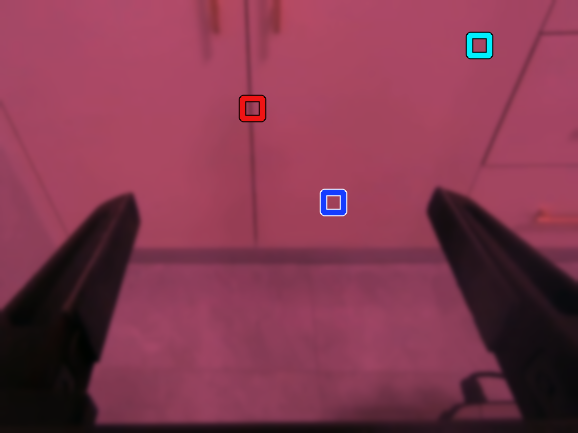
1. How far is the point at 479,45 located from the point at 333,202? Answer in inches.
It comes to 14.1 inches.
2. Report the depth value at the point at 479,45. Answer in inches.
Its depth is about 23.2 inches.
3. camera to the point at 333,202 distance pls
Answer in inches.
Looks like 31.3 inches.
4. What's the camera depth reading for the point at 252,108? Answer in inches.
That's 25.1 inches.
